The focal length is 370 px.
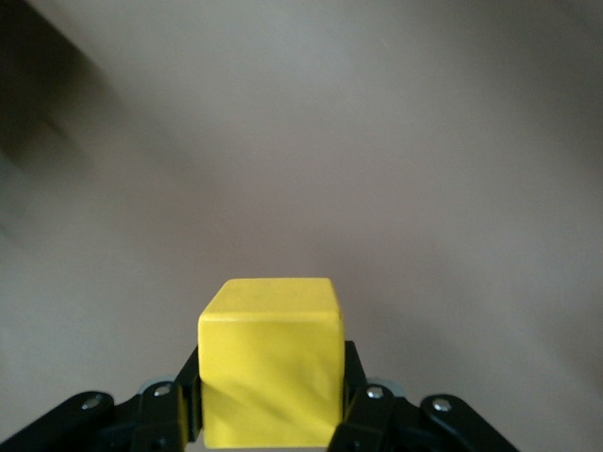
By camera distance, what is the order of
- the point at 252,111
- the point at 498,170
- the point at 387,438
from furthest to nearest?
the point at 252,111 > the point at 498,170 > the point at 387,438

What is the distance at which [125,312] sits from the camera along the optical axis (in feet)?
1.563

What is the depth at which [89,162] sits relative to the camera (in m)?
0.447

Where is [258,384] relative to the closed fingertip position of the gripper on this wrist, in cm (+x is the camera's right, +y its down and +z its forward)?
(-0.5, -0.5, -3.7)

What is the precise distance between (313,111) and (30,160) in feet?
1.210

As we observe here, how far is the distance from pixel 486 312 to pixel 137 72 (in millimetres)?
475

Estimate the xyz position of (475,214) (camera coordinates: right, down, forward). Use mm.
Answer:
(178, -14, 378)

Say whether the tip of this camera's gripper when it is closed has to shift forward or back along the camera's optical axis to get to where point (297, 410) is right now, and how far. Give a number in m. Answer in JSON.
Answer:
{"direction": "back", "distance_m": 0.036}

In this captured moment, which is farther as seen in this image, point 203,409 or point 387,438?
point 203,409

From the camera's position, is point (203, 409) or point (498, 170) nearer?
point (203, 409)

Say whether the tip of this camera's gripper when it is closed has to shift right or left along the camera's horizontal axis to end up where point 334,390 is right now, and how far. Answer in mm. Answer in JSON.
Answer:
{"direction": "right", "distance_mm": 22}

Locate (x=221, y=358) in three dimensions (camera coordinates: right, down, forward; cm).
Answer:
(-2.9, 4.6, 12.7)

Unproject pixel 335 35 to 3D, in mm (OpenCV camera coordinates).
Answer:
(33, -197, 372)

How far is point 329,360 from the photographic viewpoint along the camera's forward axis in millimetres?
127

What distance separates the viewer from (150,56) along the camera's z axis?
1.344ft

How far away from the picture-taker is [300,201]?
40.9 cm

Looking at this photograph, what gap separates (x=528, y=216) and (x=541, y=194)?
0.024 meters

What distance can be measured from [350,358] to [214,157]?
0.331m

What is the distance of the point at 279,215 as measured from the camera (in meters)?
0.416

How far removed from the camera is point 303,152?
0.398 meters

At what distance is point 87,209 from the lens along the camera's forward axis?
459 mm

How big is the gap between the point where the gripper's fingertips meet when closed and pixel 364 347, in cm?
28.6

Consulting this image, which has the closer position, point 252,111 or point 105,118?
point 252,111

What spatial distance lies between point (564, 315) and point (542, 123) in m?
0.201

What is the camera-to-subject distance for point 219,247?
1.431 ft

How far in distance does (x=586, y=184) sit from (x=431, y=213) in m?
0.148

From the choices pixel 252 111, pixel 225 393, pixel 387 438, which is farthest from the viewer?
pixel 252 111
